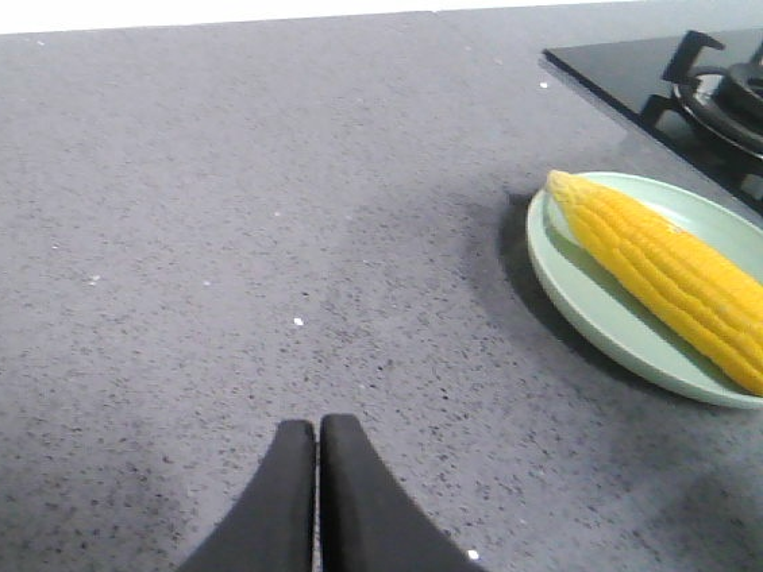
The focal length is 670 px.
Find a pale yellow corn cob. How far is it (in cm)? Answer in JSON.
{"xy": [683, 279], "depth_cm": 37.4}
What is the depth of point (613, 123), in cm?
59.6
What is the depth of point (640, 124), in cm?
60.2
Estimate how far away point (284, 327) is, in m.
0.352
